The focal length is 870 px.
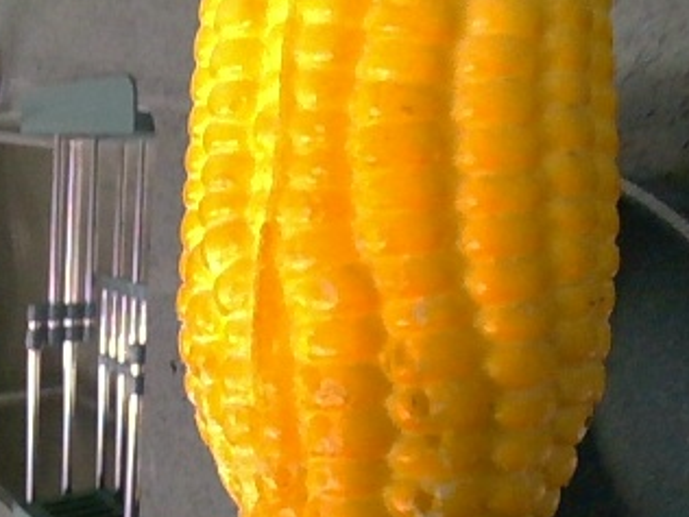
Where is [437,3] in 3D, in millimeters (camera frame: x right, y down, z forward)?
(8, -22, 76)

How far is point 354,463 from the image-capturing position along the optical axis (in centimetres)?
7.2

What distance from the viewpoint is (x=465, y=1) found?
77 millimetres

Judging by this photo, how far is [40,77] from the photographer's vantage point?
2.122 feet

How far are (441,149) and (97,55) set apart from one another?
0.540 meters

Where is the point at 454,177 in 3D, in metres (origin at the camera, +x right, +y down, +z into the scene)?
(0.009, -0.007, 0.074)

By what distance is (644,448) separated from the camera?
0.277 meters

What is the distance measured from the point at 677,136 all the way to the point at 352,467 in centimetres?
23.0

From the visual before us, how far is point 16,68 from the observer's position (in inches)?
26.82

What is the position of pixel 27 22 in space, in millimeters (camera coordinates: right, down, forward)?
(-244, -181, 662)

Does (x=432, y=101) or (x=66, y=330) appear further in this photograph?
(x=66, y=330)

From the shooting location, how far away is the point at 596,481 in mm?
290

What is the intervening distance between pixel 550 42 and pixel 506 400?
0.102 ft

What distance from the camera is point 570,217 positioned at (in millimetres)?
76

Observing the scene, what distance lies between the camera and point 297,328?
0.241 ft

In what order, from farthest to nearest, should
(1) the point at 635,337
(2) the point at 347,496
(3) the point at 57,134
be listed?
1. (3) the point at 57,134
2. (1) the point at 635,337
3. (2) the point at 347,496

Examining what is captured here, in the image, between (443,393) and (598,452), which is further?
(598,452)

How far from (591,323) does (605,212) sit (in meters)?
0.010

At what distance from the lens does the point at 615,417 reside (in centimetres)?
28.5

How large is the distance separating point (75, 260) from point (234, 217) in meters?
0.558

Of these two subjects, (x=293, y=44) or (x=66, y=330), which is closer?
(x=293, y=44)

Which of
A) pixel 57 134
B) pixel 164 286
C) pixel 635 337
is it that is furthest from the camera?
pixel 57 134
